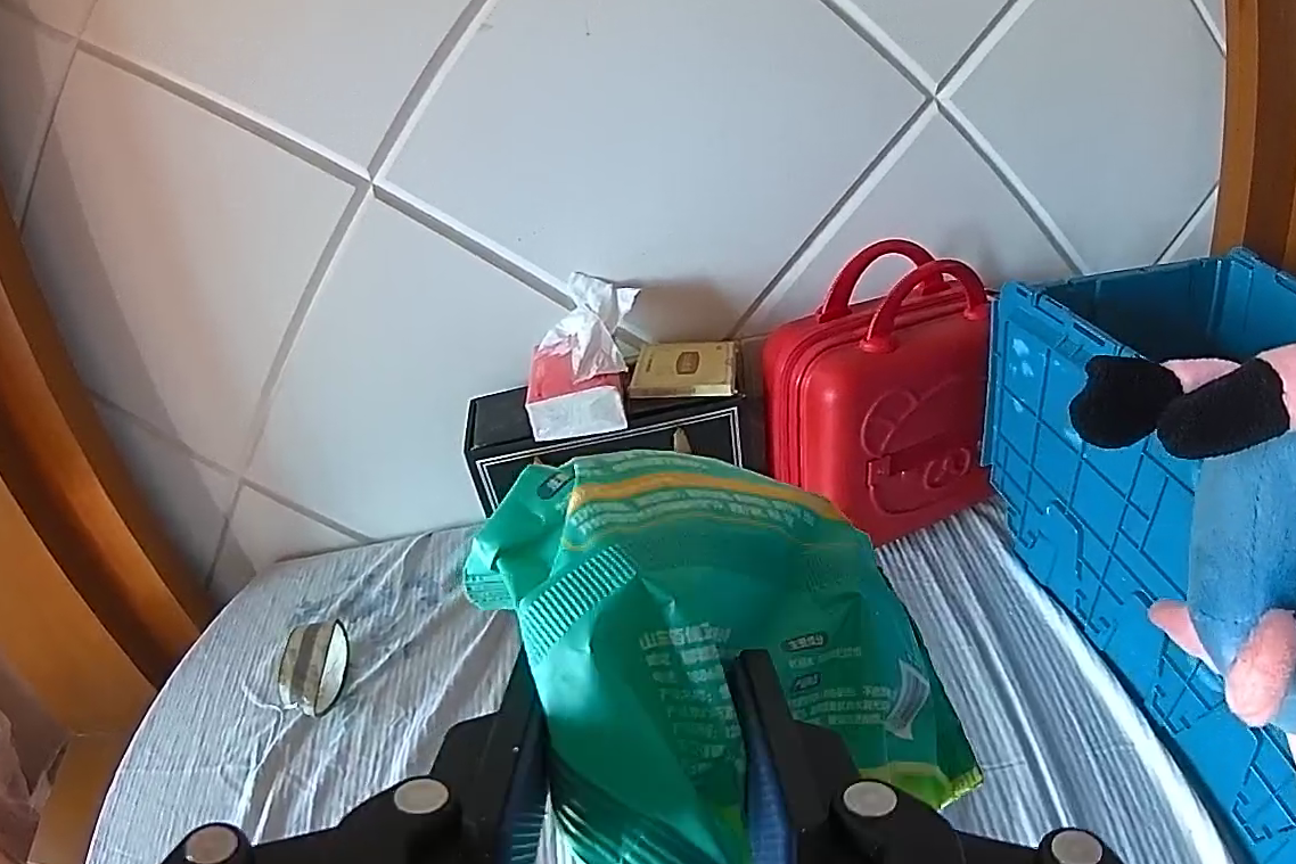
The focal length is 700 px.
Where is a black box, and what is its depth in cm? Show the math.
Position in the image: (515, 446)
Edges: (464, 456), (757, 410)
Size in the image = √((757 - 464)² + (456 - 410)²) = 297 px
Physical size ≈ 29.1 cm
Distance = focal length · physical size / size in the image = 700 · 29.1 / 297 = 68.6 cm
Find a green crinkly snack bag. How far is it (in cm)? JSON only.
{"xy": [697, 606], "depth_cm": 11.0}
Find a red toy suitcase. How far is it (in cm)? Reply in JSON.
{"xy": [868, 424], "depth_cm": 60.3}
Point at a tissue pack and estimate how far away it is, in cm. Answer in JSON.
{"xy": [572, 389], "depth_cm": 62.1}
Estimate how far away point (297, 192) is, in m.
0.616
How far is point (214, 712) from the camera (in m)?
0.668
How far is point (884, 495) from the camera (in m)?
0.657
